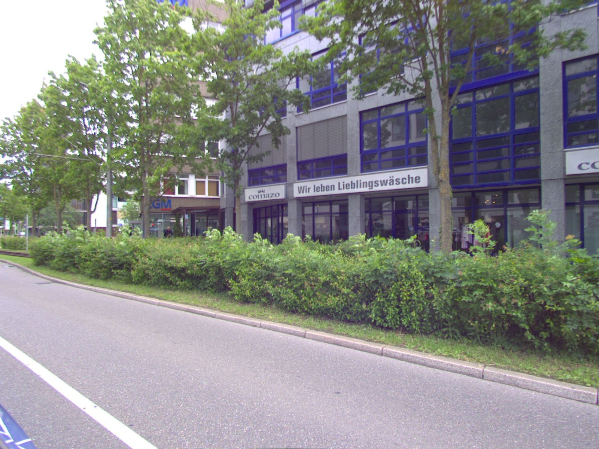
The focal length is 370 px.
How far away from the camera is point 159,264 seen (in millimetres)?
9043

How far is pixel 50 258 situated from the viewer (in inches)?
590

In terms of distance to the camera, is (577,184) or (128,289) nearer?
(128,289)

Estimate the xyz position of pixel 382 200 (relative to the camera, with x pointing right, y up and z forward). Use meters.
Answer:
(4.28, 1.21, 19.55)

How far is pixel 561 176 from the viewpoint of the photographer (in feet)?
40.1

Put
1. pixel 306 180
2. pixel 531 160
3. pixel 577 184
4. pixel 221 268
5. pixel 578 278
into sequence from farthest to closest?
pixel 306 180 → pixel 577 184 → pixel 531 160 → pixel 221 268 → pixel 578 278

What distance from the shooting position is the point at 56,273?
1391 centimetres

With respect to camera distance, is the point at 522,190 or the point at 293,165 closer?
the point at 522,190

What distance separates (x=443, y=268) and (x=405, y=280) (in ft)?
2.02

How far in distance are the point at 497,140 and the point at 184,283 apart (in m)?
12.1

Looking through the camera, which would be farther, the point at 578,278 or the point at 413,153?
the point at 413,153

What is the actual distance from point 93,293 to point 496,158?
1415 centimetres

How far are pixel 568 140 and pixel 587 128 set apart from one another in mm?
568

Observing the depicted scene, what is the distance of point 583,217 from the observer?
45.8 feet

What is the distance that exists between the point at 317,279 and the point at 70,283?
9.45 meters

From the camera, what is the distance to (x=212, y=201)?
106 ft

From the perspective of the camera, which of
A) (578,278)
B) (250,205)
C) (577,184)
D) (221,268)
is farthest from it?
(250,205)

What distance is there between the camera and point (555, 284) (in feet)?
13.3

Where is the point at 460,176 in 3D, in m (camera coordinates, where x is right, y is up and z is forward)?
(6.32, 1.83, 14.89)

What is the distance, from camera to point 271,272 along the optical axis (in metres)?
7.52

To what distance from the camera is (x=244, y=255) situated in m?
7.62

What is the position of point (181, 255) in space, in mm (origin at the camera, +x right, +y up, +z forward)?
(-2854, -733, 8973)

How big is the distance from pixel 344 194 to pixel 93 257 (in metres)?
10.7
